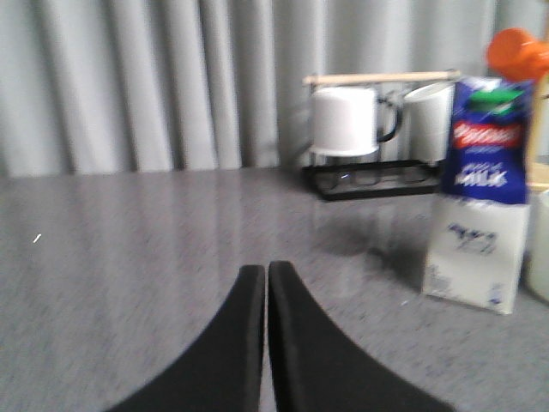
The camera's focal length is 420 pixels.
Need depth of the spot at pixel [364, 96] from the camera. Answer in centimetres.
around 56.9cm
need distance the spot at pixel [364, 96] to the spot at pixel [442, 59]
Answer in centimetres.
around 28.6cm
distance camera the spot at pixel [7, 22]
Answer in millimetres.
around 666mm
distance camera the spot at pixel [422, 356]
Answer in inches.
around 13.1in
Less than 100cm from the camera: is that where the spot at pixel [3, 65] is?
yes
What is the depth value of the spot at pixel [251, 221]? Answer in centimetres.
around 56.9cm
